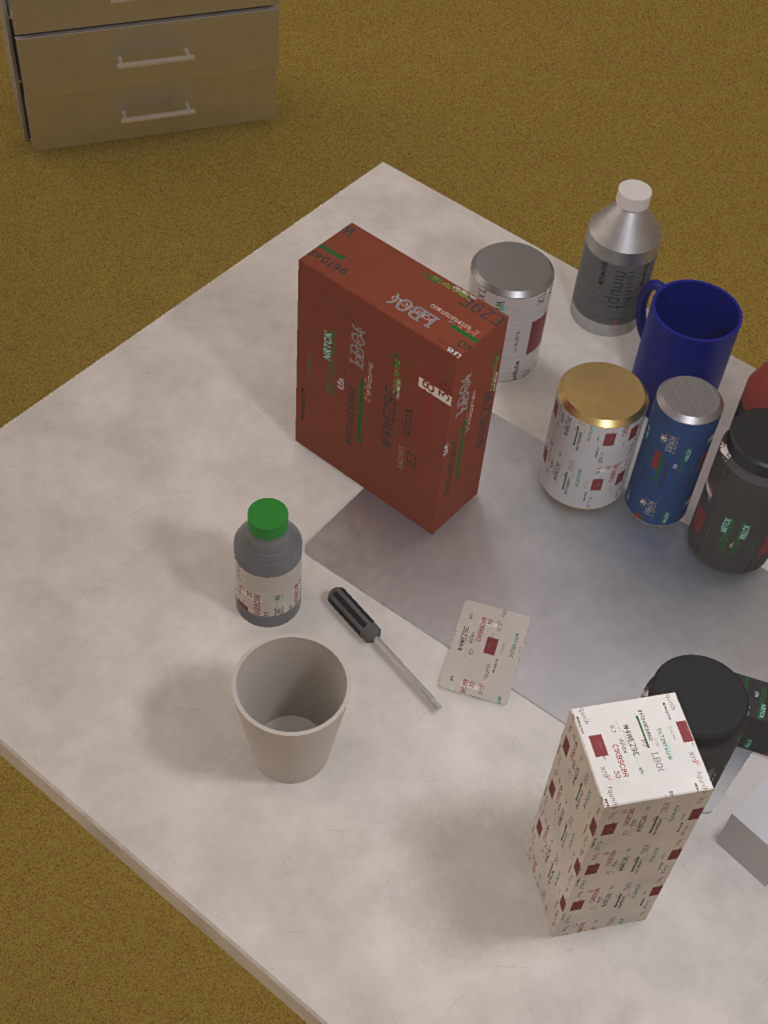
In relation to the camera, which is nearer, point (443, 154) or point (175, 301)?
point (175, 301)

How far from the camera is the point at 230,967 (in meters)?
1.831

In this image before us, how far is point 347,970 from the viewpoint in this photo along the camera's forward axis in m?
0.903

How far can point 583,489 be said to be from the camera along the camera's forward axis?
114.0 centimetres

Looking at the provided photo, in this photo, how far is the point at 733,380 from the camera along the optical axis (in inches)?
50.37

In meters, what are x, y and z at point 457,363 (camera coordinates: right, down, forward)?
(0.053, -0.107, 0.983)

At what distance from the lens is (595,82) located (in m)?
3.209

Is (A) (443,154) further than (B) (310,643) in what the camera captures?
Yes

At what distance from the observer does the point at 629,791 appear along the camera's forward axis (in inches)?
30.96

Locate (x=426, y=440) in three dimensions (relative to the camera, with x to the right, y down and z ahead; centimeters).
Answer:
(3.3, -5.6, 106.2)

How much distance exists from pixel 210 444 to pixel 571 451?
1.027ft

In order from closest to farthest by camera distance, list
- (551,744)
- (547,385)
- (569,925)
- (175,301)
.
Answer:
(569,925)
(551,744)
(547,385)
(175,301)

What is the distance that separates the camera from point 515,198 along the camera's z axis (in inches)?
114.73

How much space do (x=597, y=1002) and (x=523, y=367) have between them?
573mm

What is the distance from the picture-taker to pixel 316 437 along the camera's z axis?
1167 mm

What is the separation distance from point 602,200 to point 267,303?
178.5 cm

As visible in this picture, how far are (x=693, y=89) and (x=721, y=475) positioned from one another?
7.895ft
